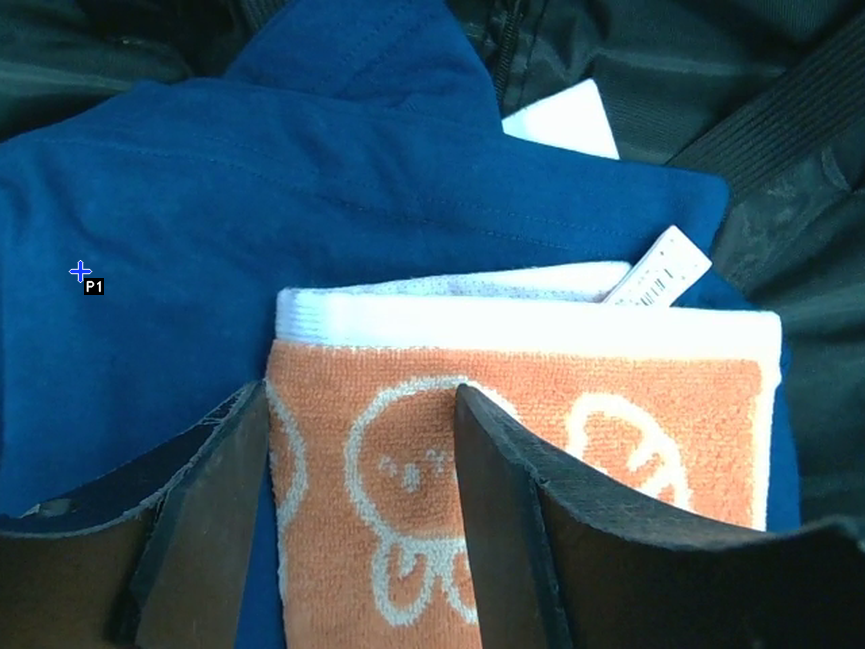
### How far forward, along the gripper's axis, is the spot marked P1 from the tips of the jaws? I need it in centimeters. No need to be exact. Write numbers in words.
two centimetres

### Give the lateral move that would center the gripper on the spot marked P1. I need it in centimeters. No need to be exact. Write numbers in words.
seven centimetres left

